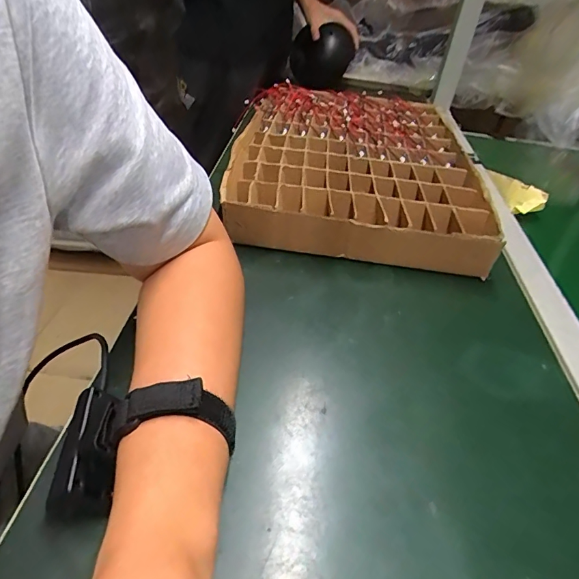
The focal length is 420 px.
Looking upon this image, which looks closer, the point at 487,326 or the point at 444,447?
the point at 444,447

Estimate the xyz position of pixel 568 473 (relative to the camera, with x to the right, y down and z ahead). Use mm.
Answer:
(196, 129, 295)

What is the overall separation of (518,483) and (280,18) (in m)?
0.915

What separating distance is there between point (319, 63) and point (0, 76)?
2.725 feet

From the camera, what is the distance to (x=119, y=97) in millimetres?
250

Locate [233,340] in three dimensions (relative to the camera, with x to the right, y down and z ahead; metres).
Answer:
(-0.040, 0.037, 0.301)

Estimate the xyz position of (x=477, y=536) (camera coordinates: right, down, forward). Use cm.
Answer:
(11.8, 15.5, 26.3)

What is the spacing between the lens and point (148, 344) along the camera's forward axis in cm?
29.2

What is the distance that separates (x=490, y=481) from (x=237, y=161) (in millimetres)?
486

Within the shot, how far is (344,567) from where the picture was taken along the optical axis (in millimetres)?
247

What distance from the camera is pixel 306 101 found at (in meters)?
0.726

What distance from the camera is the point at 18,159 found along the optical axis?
0.213m

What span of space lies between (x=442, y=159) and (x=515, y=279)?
20.5 centimetres

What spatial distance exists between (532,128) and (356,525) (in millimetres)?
988

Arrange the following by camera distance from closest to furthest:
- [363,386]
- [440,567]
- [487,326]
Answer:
[440,567] → [363,386] → [487,326]

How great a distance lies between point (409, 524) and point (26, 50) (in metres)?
0.337

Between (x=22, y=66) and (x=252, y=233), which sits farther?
(x=252, y=233)

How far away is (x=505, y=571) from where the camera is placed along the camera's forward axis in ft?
0.816

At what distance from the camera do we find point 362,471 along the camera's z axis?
28.9cm

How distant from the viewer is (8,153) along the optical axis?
20.6cm

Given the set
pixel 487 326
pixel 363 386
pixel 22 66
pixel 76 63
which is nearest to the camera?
pixel 22 66

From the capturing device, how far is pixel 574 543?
26.3 centimetres
